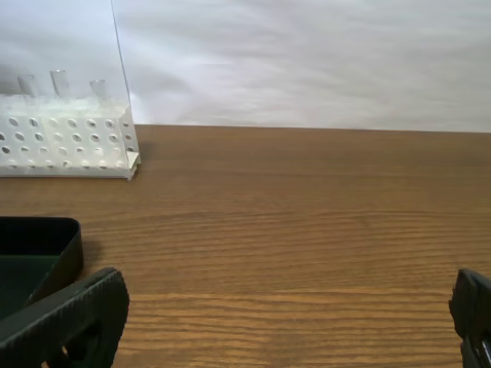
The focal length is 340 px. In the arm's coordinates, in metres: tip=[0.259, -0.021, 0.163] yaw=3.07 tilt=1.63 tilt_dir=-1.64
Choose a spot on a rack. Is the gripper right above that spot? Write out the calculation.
Rack: at (55, 137)
Going straight down, the gripper lands: below the picture
Error right in the picture: about -0.307 m
Error up in the picture: about 0.301 m
Picture right, in the arm's axes = (cos(yaw), sin(yaw)) = (cos(3.07), sin(3.07)) = (-0.997, 0.072)
Picture up, in the arm's axes = (-sin(yaw), cos(yaw)) = (-0.072, -0.997)
Move = error right * picture right + error up * picture up = -0.307 * (-0.997, 0.072) + 0.301 * (-0.072, -0.997) = (0.284, -0.322) m
New position = tip + move = (0.259, -0.021) + (0.284, -0.322) = (0.543, -0.343) m
Length of the move = sqrt(0.284^2 + (-0.322)^2) = 0.429 m
Lined up (within 0.02 m)? 0.429 >= 0.02, so no
